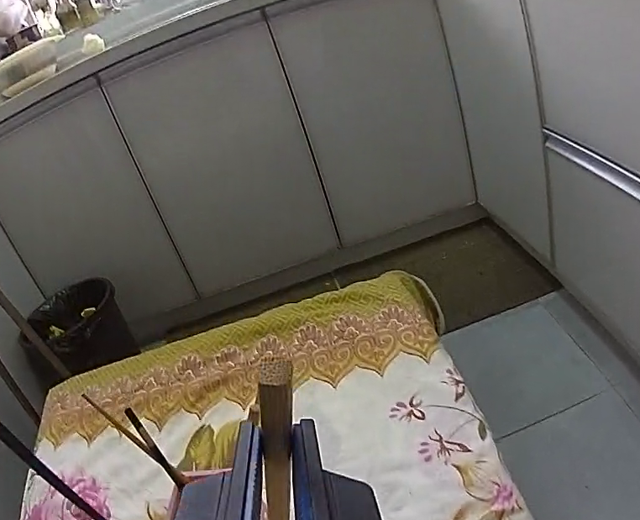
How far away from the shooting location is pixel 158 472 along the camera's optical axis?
0.58 metres

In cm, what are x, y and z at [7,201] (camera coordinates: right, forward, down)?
(-77.4, 112.4, -16.5)

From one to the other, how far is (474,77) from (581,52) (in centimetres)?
43.3

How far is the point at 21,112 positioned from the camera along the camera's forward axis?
1.04 metres

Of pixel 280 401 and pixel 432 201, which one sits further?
pixel 432 201

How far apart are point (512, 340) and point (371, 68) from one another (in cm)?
69.8

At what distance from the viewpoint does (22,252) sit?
119.3cm

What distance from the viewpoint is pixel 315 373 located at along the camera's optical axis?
0.67 metres

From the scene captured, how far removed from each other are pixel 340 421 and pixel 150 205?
0.83 m

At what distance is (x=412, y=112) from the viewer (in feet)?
4.09

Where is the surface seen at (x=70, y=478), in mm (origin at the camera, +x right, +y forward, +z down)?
(-336, 595, 291)

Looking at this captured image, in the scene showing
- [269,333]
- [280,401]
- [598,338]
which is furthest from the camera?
[598,338]

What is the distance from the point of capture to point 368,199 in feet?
4.39

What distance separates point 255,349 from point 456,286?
2.256 feet

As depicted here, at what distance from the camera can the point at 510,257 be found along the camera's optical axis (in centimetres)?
129.3

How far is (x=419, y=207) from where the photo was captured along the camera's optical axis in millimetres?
1383

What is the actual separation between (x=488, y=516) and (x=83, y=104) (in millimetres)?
1127

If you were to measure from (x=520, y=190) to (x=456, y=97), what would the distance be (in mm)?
307

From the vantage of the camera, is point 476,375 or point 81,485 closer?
point 81,485

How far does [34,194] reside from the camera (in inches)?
44.60

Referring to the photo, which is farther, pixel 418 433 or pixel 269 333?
pixel 269 333

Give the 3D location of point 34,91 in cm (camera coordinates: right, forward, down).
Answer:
(-64.3, 101.6, -40.4)

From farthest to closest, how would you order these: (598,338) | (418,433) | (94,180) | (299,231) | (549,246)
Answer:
(299,231) > (94,180) > (549,246) > (598,338) > (418,433)
